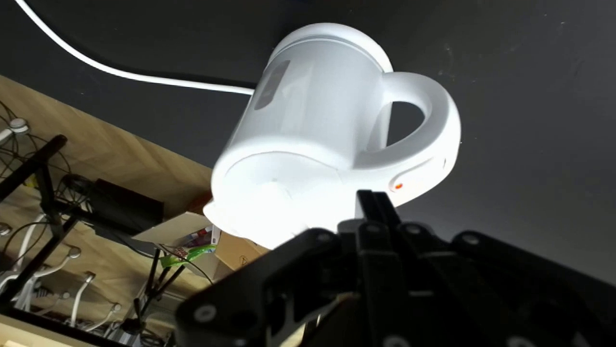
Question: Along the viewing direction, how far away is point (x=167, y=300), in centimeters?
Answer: Roughly 267.6 cm.

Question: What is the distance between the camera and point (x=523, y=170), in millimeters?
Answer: About 407 mm from the camera.

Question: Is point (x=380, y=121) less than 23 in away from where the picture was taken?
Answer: yep

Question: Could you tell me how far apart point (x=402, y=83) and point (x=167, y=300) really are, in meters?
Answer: About 2.835 m.

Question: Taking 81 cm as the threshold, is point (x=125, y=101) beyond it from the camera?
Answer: nope

